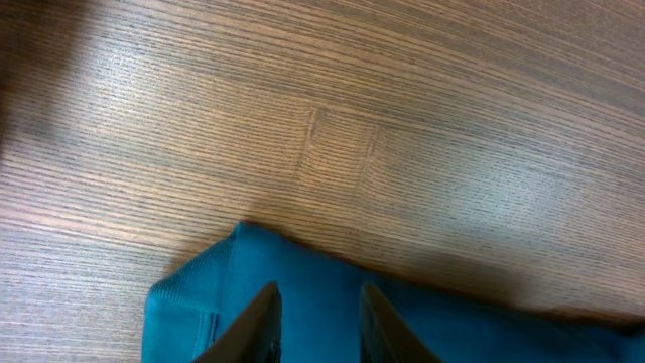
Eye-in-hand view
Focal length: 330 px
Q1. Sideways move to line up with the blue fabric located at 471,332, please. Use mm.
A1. Best guess: 89mm right.

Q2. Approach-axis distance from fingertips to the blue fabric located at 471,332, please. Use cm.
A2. 6.5cm more.

